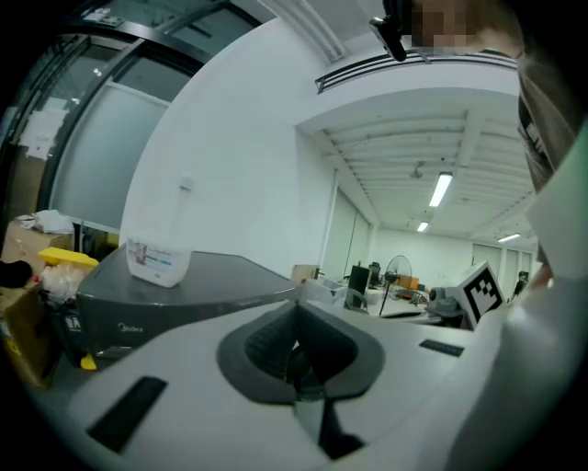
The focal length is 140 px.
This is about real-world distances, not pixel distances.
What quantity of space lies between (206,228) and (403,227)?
5872 millimetres

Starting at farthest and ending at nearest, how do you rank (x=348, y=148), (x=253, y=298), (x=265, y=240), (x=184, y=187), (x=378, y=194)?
(x=378, y=194) > (x=348, y=148) > (x=265, y=240) > (x=184, y=187) > (x=253, y=298)

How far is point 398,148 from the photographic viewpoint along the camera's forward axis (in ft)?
5.08

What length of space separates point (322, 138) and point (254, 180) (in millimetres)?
1345

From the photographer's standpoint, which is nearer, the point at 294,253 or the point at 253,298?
the point at 253,298

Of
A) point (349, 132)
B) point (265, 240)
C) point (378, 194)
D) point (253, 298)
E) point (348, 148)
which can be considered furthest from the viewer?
point (378, 194)

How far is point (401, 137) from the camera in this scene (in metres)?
1.33

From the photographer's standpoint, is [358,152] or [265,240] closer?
[265,240]

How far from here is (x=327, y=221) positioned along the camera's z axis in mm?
2226

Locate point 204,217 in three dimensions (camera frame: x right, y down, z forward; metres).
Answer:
(-0.686, -0.127, 0.942)

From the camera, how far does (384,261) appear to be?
4471 millimetres

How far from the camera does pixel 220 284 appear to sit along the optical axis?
1.056 ft

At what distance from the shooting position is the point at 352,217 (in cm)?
339.6

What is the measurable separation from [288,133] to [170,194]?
1.36 metres

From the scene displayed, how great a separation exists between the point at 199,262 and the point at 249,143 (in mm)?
1153

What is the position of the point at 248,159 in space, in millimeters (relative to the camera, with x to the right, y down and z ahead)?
(-416, -676, 1130)

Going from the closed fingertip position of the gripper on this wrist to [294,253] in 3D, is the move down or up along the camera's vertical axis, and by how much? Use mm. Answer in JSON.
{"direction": "down", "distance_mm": 190}

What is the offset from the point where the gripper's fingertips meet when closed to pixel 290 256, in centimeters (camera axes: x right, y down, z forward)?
(-5.4, 21.8, 157.5)

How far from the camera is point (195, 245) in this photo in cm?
91.5

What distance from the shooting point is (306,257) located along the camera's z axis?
1929mm

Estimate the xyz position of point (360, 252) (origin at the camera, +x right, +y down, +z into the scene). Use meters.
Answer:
(2.174, 0.605, 4.279)

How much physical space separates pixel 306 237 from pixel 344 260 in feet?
6.42

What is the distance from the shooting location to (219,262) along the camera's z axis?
0.52 meters

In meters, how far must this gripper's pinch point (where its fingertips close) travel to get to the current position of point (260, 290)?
0.29

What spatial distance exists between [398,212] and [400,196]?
1142 millimetres

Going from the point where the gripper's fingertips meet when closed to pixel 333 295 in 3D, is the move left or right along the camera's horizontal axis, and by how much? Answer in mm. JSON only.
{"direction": "right", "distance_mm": 453}
